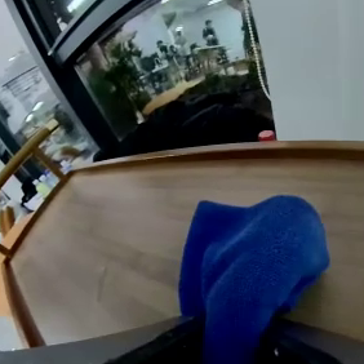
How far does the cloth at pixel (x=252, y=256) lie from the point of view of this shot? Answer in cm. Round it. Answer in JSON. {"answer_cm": 8}
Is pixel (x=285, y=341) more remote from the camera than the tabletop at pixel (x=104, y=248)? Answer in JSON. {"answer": false}
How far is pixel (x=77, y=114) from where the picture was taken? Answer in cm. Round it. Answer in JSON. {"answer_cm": 90}
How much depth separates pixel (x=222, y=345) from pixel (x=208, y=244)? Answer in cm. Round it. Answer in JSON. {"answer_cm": 5}
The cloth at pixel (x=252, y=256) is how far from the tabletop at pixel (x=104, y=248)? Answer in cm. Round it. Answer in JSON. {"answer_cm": 19}
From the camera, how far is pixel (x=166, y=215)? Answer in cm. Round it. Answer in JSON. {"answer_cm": 20}
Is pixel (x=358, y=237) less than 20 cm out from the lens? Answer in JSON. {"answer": true}
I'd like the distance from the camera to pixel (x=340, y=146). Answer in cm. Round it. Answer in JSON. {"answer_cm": 14}
